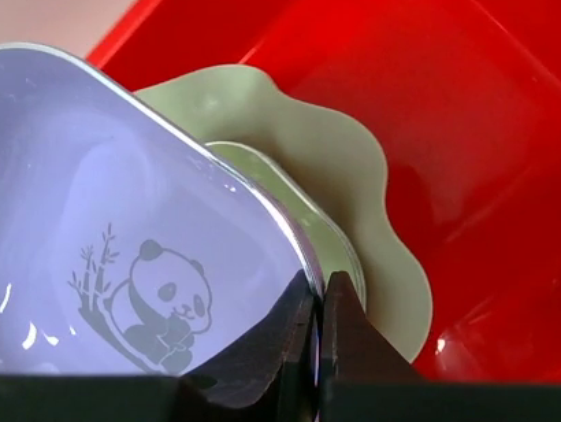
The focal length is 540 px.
(1) Depth difference? the large pale green scalloped plate at column 346, row 187 vs. the lavender plate at column 86, row 221. Round it.
Solution: 6 cm.
(2) Depth difference? pixel column 382, row 95 vs. pixel column 364, row 181. Round it.
Solution: 6 cm.
(3) Depth difference? pixel column 368, row 199 vs. pixel column 259, row 241. Round it.
Solution: 8 cm.
(4) Next: pixel column 335, row 152 or pixel column 396, row 84, which is closer to the camera?
Solution: Pixel column 335, row 152.
(5) Determine the distance from pixel column 335, row 152 to the lavender plate at column 86, row 221. Round it.
Solution: 11 cm.
(6) Is pixel column 439, row 173 less than 10 cm out from the lens? True or false?
Solution: False.
